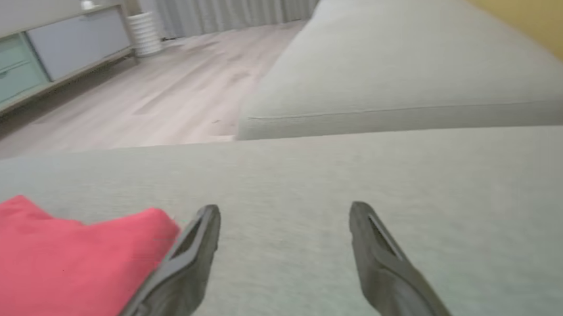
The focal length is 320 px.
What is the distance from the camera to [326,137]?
0.342 meters

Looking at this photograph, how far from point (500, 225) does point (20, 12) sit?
302.4 cm

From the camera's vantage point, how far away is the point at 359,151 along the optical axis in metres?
0.299

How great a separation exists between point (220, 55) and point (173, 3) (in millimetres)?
1485

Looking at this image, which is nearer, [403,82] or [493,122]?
[493,122]

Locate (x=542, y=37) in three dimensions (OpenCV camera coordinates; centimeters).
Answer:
(52.5, -24.2, 65.8)

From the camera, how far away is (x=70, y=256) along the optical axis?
0.179 m

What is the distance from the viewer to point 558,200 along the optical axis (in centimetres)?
20.3

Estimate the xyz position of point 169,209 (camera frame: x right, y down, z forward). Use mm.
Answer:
(-92, 42, 262)

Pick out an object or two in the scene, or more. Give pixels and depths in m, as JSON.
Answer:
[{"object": "garment", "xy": [4, 299], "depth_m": 0.157}]

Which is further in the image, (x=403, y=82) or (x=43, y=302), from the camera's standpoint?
(x=403, y=82)

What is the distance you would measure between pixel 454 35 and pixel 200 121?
3.599ft

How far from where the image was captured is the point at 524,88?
1.462 ft

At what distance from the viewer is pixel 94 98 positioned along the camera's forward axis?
219.3 centimetres

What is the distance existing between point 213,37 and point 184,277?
365.2 cm

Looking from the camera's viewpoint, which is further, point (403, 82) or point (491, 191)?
point (403, 82)

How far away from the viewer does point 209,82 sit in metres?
2.015

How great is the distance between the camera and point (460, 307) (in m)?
0.149
